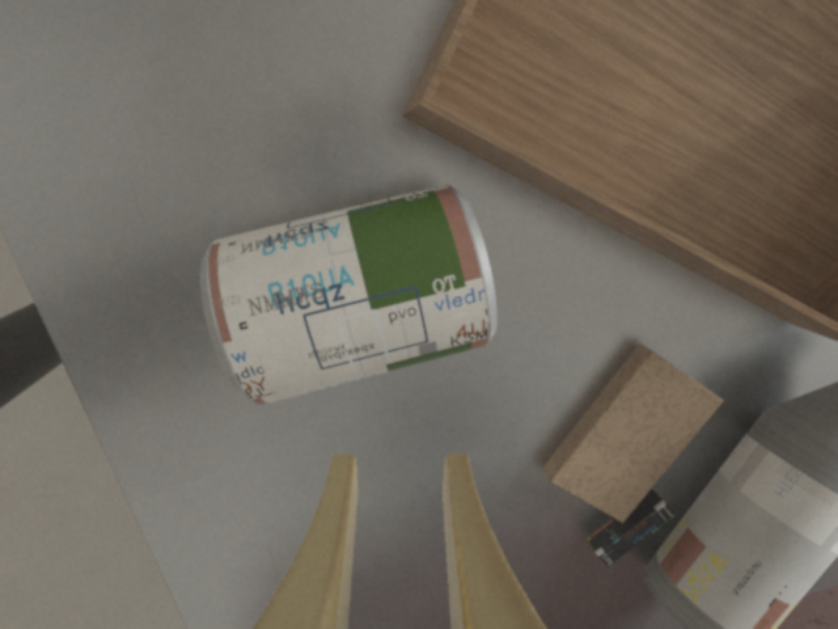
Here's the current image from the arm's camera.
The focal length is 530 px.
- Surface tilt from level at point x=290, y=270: 38°
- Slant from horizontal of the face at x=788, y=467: 64°
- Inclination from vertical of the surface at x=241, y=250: 28°
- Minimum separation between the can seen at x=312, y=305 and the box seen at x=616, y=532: 172 millimetres
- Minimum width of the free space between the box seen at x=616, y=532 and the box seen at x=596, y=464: 5 millimetres
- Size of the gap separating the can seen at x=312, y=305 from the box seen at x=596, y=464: 99 millimetres
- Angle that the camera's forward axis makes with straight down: 18°
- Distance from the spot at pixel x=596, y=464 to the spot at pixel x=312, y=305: 202 millimetres
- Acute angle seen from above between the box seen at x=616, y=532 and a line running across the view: 39°
